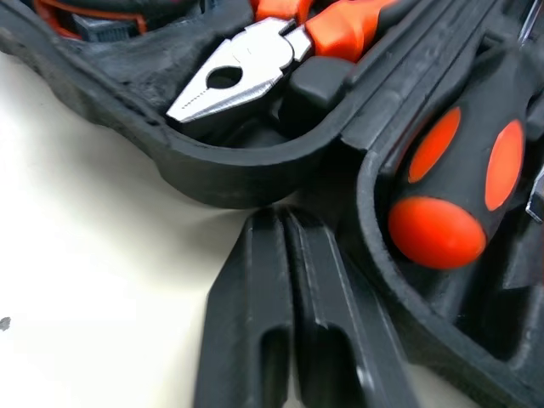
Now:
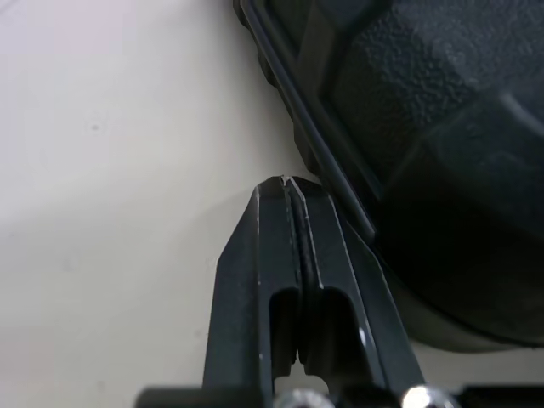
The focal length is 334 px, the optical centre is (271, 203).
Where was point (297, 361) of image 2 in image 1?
on the gripper
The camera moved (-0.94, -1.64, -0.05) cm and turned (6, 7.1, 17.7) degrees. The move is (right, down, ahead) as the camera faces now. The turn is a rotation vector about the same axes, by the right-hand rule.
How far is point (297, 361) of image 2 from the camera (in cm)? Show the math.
Same point in image 1: it moves with the camera, so can't triangulate
Depth ≈ 7.7 cm
